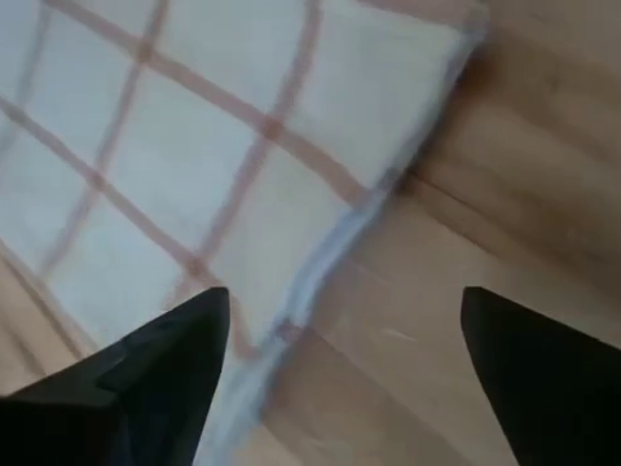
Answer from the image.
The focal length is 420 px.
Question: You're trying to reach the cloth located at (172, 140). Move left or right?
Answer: Left for the cloth located at (172, 140).

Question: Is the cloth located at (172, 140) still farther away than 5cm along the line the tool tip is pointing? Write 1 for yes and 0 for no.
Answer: 1

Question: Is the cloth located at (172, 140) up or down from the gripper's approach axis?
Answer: Shift up.

